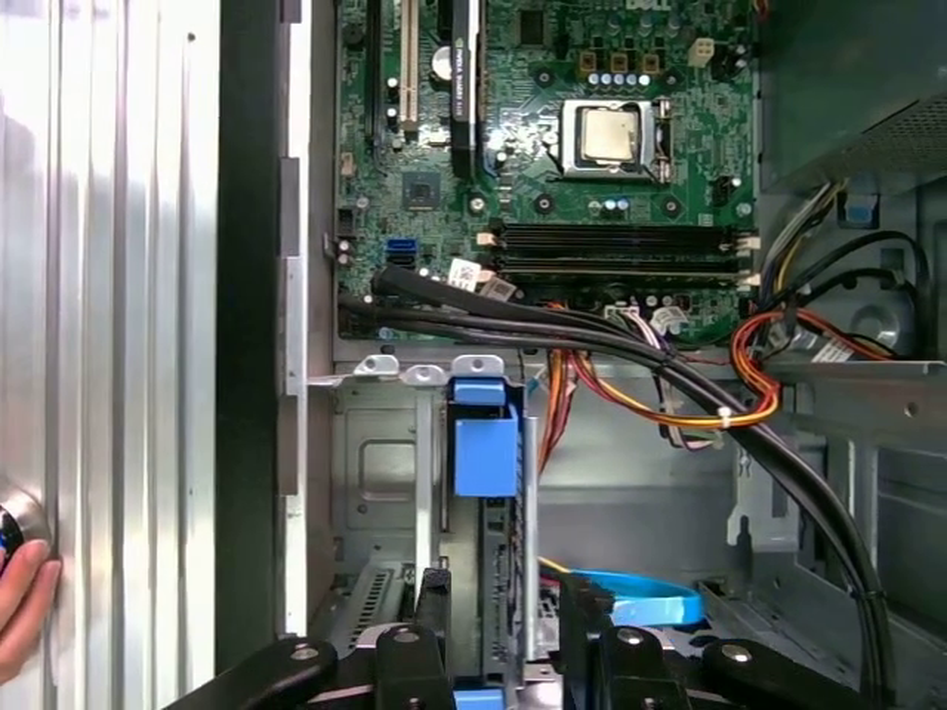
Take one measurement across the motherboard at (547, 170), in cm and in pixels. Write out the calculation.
Physical size ≈ 24.4 cm
Endpoints: (339, 170), (753, 170)
Size in pixels = 753 − 339 = 414 px
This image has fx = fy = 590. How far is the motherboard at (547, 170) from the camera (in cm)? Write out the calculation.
Distance = focal length × physical size / size in pixels = 590 × 24.4 / 414 = 34.8 cm
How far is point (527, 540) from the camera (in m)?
0.208
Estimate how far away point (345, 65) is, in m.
0.340
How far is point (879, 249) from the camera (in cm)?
35.4
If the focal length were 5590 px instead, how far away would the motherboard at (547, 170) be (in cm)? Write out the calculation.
Distance = focal length × physical size / size in pixels = 5590 × 24.4 / 414 = 329.5 cm
